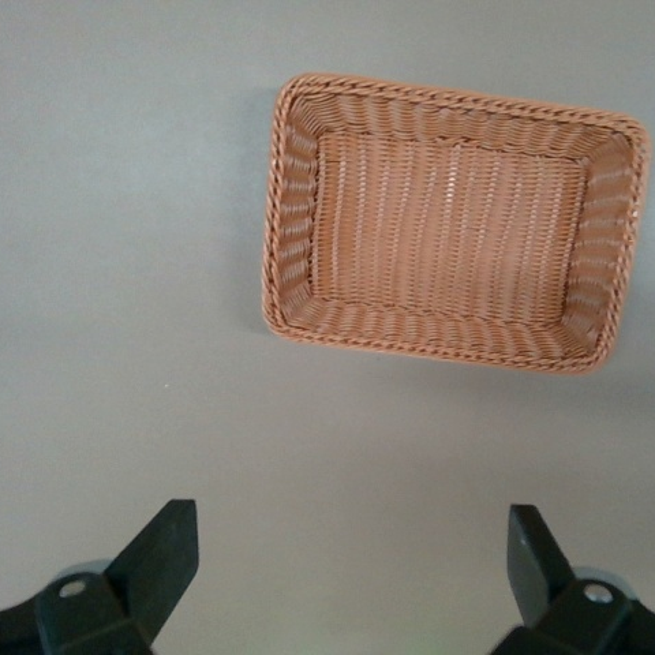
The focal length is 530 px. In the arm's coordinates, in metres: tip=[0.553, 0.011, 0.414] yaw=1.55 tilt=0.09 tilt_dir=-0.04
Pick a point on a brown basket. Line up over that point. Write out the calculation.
Brown basket: pixel (445, 224)
Spot straight below the gripper: (378, 330)
Offset right in the picture ≈ 0.073 m
Offset up in the picture ≈ 0.105 m
Picture right, in the arm's axes = (cos(yaw), sin(yaw)) = (cos(1.55), sin(1.55)) = (0.021, 1.000)
Picture up, in the arm's axes = (-sin(yaw), cos(yaw)) = (-1.000, 0.021)
Move = offset right × picture right + offset up × picture up = 0.073 × (0.021, 1.000) + 0.105 × (-1.000, 0.021) = (-0.103, 0.075) m
New position = tip + move = (0.553, 0.011) + (-0.103, 0.075) = (0.450, 0.086) m
Distance to move = √((-0.103)² + 0.075²) = 0.127 m
Lined up before moving (within 0.02 m)? 0.127 ≥ 0.02, so no
